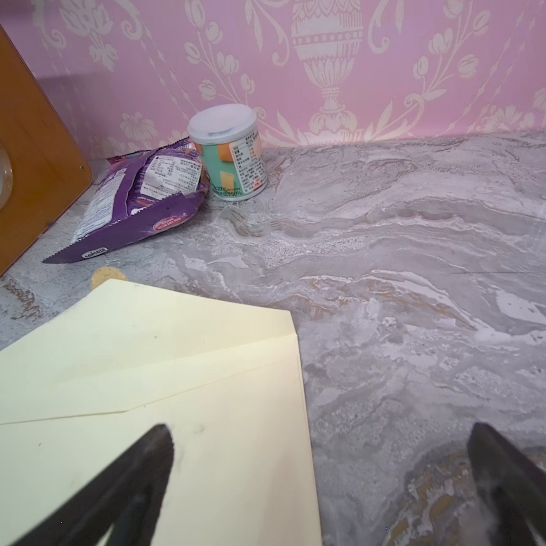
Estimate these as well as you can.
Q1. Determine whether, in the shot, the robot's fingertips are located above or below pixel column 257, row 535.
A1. Above.

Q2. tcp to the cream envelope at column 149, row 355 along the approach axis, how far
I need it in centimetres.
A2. About 10.2 centimetres.

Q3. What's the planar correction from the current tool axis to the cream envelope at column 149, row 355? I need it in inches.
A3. Left 4.7 inches; down 2.3 inches.

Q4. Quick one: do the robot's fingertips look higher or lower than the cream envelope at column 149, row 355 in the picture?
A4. Lower.

